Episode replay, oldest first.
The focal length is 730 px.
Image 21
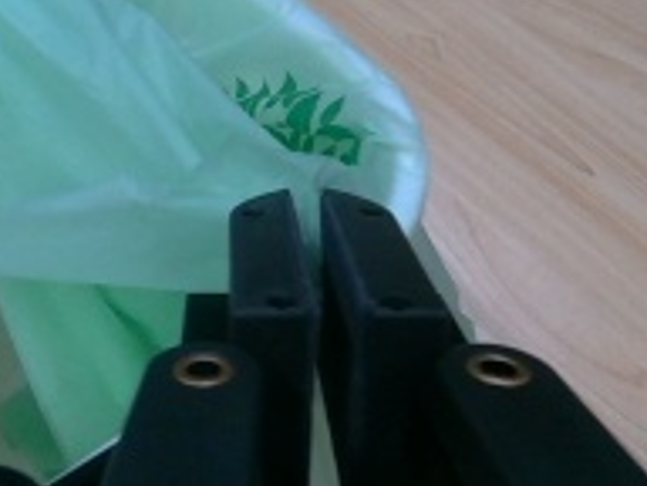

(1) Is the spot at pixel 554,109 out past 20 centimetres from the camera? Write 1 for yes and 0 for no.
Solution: 1
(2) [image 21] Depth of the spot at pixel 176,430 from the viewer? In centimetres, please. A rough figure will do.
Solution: About 6 centimetres
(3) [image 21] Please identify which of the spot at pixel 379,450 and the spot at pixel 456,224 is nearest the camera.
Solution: The spot at pixel 379,450
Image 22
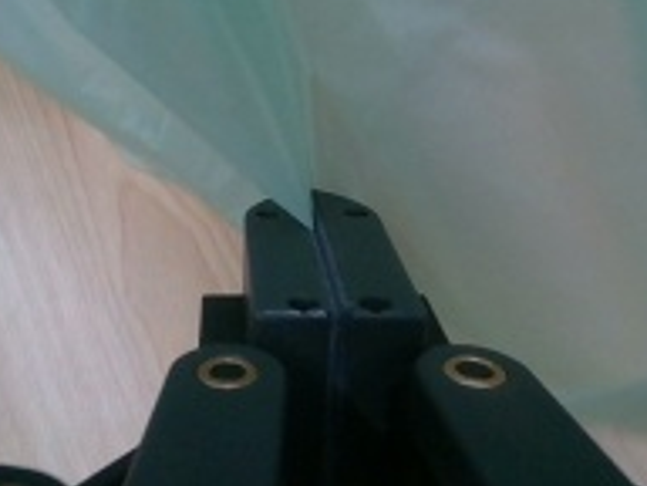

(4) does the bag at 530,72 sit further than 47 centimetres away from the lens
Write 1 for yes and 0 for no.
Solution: 0
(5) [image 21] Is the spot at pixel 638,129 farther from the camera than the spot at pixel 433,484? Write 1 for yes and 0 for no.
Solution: 1
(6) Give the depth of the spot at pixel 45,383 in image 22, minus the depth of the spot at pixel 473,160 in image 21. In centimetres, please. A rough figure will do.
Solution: -15 centimetres
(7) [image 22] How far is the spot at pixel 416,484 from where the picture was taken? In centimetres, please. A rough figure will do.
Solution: About 8 centimetres
